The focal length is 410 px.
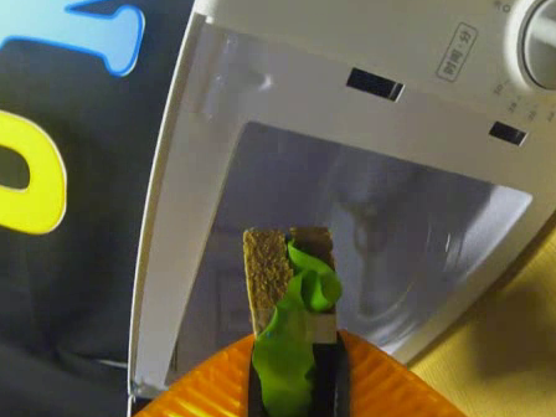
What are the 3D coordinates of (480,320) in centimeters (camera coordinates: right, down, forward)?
(16.3, 10.8, 29.1)

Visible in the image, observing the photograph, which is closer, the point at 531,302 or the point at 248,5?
the point at 248,5

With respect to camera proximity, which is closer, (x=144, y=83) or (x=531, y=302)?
(x=531, y=302)

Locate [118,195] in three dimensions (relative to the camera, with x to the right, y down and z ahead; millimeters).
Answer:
(-272, -22, 656)

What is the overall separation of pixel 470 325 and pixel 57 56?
63.8 centimetres

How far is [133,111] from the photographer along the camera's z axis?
564mm

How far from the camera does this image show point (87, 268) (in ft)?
2.487

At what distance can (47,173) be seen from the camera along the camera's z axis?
0.619 metres

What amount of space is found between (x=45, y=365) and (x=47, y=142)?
0.711 meters

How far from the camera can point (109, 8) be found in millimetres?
460

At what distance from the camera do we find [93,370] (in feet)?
3.058

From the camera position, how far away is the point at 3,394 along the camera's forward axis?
0.742 m

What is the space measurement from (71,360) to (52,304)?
0.242 m

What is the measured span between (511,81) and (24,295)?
1001mm

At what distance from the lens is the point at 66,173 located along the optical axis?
0.622 metres

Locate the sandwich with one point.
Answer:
[288, 335]

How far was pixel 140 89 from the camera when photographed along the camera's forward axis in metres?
0.544

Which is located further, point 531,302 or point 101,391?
point 101,391
